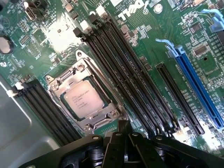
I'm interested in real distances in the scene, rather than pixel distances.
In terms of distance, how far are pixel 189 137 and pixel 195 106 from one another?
0.134 feet

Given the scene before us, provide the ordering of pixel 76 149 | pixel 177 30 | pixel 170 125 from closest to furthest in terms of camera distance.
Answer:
pixel 76 149 < pixel 177 30 < pixel 170 125

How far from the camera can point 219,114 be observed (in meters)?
0.145

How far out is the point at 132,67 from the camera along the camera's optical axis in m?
0.148

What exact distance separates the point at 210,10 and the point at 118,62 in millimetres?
89

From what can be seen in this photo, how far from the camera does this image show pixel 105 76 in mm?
158

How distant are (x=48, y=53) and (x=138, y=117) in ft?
0.437

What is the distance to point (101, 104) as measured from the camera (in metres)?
0.164

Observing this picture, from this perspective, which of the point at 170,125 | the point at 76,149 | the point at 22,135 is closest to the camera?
the point at 76,149

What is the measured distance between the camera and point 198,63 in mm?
135

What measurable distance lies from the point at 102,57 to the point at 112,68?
1.6 cm

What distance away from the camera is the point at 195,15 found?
0.405 feet

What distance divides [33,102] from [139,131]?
0.148m

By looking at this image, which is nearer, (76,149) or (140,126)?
(76,149)

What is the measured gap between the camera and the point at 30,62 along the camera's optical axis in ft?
0.579

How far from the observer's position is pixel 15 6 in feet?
0.516

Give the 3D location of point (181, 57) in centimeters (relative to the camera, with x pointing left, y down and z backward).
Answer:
(-6.5, -2.6, -12.7)

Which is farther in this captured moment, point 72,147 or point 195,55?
point 195,55

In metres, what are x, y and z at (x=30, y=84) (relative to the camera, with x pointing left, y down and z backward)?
(0.100, -0.002, -0.170)

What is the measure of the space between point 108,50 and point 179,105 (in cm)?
9.5

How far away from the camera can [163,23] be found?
131mm

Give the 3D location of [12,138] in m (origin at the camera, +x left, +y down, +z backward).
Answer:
(0.123, 0.065, -0.168)

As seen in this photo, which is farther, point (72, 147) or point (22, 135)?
point (22, 135)
